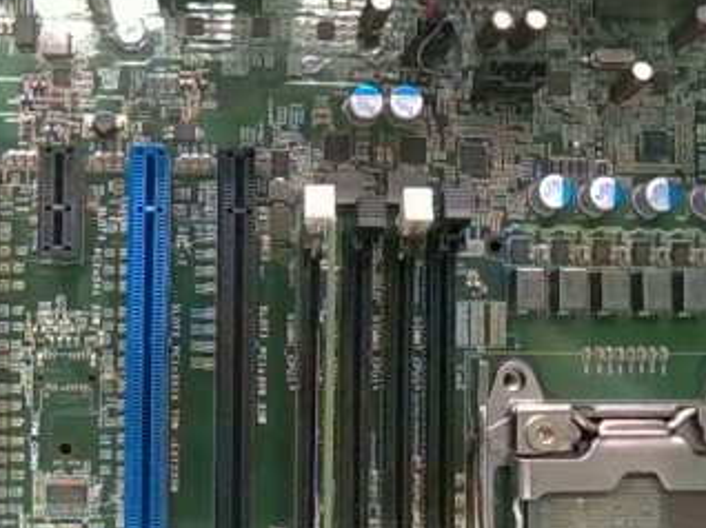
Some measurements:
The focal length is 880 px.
Operator: Please verify whether the lens is less than 0.11 m from pixel (x=34, y=65). True or false?
Robot: false
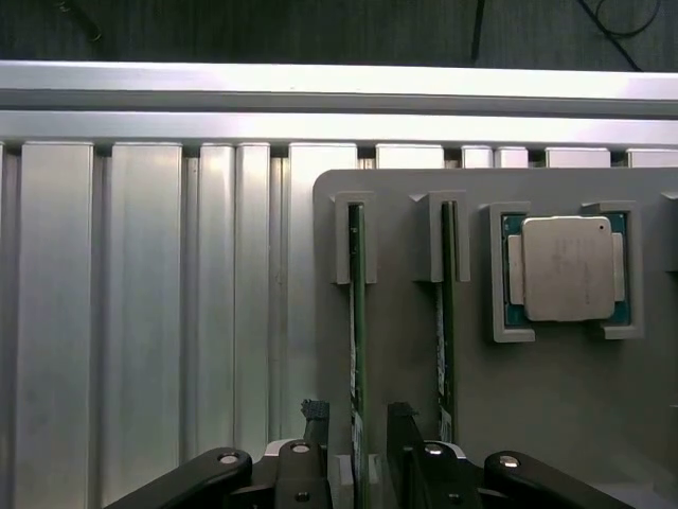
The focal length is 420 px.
Operator: Please verify whether the lens is less than 0.5 m from pixel (x=453, y=117). True or false?
Robot: true
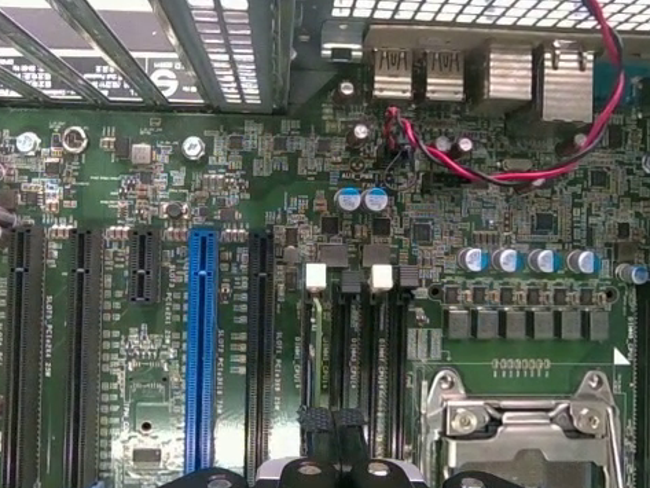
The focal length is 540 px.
Operator: Please verify whether the lens is less than 0.2 m from pixel (x=59, y=11). True or false?
Robot: true
